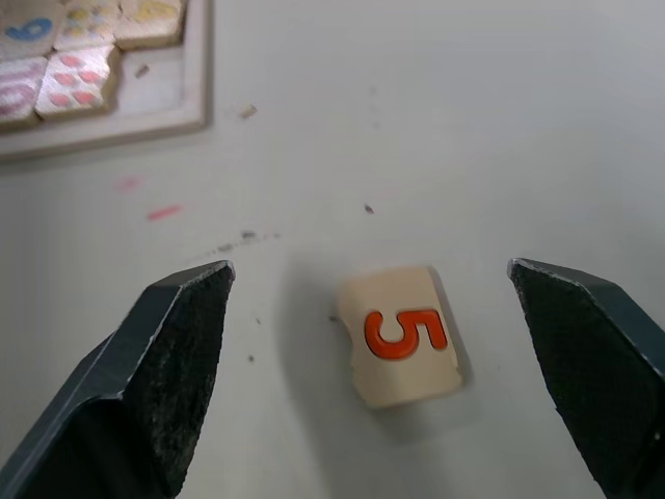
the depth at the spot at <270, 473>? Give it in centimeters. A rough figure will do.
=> Depth: 10 cm.
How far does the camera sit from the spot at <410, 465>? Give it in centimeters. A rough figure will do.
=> Maybe 10 cm.
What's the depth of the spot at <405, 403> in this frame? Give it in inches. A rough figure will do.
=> Roughly 4 in.
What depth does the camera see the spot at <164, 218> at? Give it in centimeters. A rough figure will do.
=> Its depth is about 14 cm.
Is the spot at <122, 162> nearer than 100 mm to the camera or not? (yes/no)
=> No.
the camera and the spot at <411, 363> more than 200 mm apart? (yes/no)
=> No.
